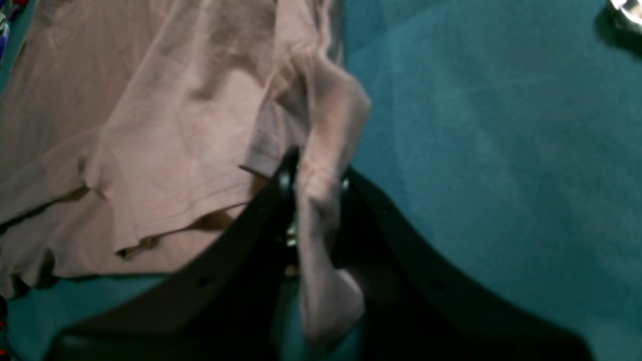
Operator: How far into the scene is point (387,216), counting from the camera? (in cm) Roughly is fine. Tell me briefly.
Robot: The z-distance from the camera to point (387,216) is 8 cm.
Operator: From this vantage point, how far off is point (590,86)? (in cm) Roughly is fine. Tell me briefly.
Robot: The camera's distance to point (590,86) comes out to 8 cm.
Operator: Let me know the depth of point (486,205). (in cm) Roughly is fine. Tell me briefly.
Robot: The camera sees point (486,205) at a depth of 9 cm.
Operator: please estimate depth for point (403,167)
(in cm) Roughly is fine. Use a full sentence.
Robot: The estimated depth of point (403,167) from the camera is 10 cm.
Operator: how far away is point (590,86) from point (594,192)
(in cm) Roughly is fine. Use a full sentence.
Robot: The segment joining point (594,192) and point (590,86) has a length of 3 cm.
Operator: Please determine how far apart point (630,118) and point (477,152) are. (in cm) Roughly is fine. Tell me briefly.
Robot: The distance of point (630,118) from point (477,152) is about 4 cm.
